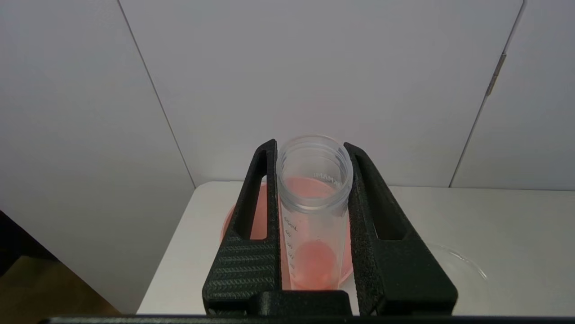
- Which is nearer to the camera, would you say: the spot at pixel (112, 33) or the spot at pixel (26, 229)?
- The spot at pixel (112, 33)
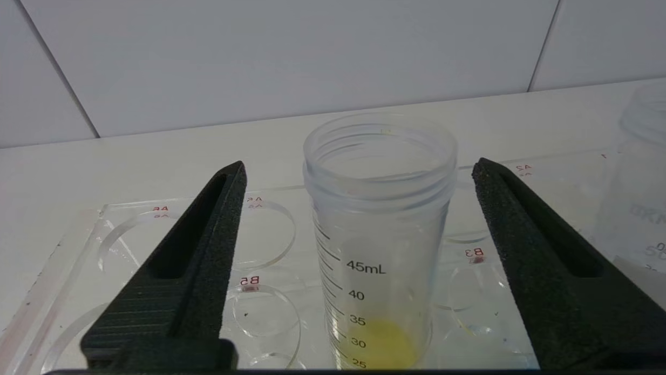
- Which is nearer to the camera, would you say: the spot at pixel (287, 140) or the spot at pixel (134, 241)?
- The spot at pixel (134, 241)
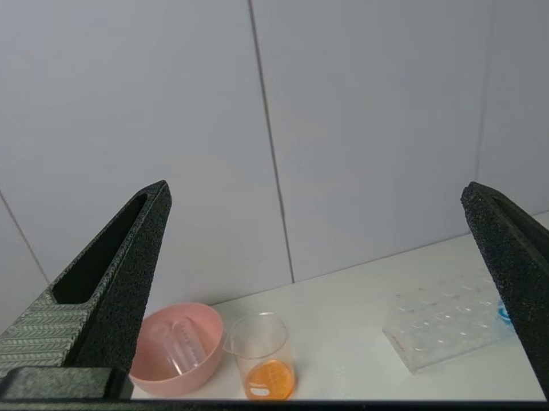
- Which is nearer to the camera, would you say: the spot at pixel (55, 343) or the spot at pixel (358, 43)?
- The spot at pixel (55, 343)
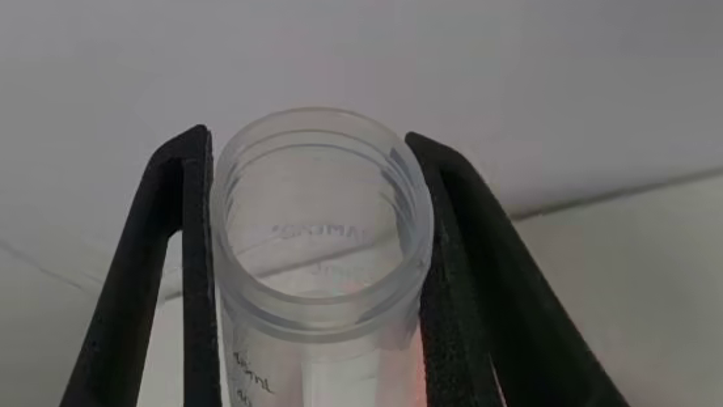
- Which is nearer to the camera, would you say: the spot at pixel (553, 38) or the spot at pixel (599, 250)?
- The spot at pixel (553, 38)
